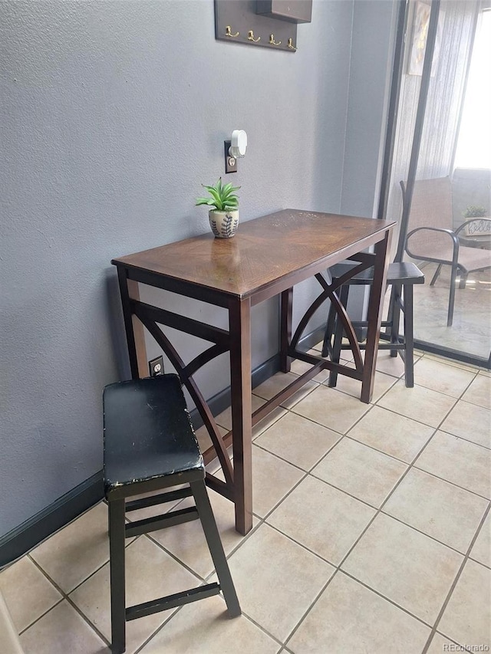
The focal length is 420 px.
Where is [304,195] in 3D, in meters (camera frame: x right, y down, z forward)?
(0.31, -0.70, 2.25)

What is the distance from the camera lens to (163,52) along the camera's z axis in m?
1.40

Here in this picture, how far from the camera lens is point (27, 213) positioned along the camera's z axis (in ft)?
3.90

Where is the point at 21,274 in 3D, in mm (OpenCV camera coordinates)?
(-643, -152, 1219)

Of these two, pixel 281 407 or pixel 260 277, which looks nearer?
pixel 260 277

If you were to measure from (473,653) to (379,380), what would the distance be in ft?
4.48

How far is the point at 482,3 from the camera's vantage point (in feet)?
6.66

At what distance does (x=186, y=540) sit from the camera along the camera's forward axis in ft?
4.80

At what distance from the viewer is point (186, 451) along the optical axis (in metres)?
1.05

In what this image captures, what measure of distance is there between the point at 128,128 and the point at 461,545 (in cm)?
177

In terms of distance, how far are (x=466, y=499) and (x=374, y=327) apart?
32.2 inches

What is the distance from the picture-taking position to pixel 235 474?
140cm

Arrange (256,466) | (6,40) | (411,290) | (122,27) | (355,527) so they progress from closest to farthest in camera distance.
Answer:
(6,40) < (122,27) < (355,527) < (256,466) < (411,290)

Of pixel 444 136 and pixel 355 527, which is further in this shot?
pixel 444 136

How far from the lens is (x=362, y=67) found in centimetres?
222

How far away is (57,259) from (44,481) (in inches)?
29.6

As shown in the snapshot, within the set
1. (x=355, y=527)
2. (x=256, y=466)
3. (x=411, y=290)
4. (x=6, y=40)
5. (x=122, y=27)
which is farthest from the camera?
(x=411, y=290)

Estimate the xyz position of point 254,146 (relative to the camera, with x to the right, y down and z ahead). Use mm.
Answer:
(39, -795, 1870)

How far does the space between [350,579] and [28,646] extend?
0.95 m

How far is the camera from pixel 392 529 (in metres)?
1.49

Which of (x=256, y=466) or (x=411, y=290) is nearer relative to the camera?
(x=256, y=466)

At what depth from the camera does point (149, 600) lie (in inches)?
50.1

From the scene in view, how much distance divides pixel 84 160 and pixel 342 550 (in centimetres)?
150
